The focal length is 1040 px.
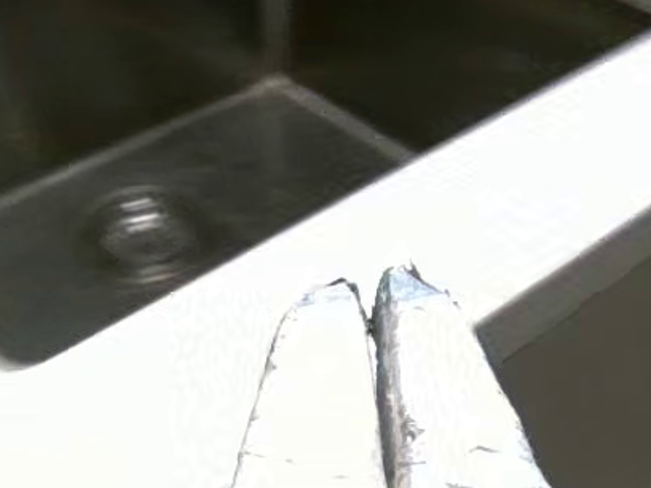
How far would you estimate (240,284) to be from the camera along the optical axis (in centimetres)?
44.8

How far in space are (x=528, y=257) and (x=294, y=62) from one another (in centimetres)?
53.4

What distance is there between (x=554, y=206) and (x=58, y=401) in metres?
0.251

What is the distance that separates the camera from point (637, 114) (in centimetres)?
56.6

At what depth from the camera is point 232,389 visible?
0.396 meters

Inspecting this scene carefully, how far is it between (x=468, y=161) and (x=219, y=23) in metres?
0.440

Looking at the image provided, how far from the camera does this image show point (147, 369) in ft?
1.328

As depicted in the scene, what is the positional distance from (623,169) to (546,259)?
3.41 inches

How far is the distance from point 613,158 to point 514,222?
0.257 ft

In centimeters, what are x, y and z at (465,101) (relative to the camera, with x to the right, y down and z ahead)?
(10.8, -11.0, 83.4)

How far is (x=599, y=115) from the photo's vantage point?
56.3 centimetres

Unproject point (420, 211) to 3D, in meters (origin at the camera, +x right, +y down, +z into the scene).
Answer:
(0.044, -0.015, 0.494)

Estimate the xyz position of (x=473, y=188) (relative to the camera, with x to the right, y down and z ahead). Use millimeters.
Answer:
(70, -26, 510)

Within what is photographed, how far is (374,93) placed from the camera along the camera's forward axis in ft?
2.974

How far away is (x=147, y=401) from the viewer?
15.43 inches

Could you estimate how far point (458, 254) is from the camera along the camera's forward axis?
0.471 meters

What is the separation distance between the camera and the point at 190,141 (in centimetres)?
91.4
